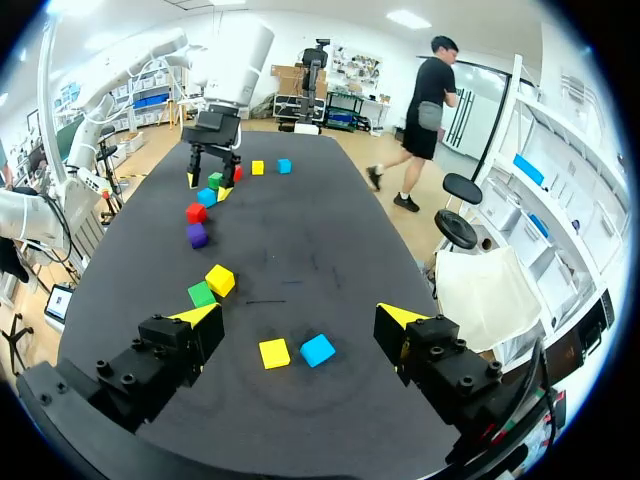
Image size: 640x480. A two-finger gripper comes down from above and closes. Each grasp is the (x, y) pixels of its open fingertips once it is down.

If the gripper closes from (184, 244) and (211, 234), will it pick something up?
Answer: Yes

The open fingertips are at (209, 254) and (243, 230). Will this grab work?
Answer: No

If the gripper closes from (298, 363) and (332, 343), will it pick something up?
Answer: Yes

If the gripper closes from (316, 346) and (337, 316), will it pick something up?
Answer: No

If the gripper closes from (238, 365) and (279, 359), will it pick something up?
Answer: No

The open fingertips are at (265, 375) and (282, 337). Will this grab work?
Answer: Yes

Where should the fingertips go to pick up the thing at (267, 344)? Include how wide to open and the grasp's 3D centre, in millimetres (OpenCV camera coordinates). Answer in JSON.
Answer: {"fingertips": [[254, 360], [294, 352]], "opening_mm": 52, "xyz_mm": [-40, 154, 229]}

